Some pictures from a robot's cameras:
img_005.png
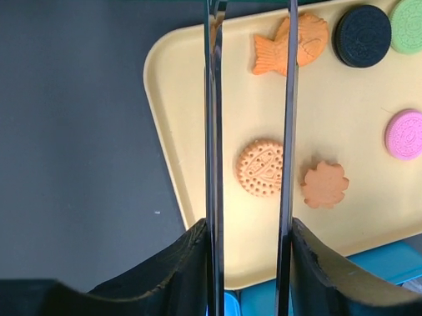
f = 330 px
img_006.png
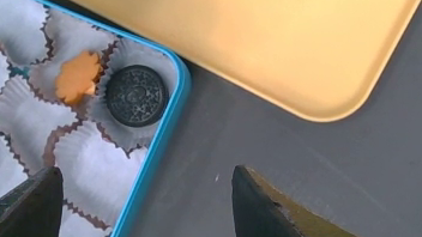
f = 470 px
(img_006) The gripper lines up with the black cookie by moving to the left.
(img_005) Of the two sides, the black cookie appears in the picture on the right.
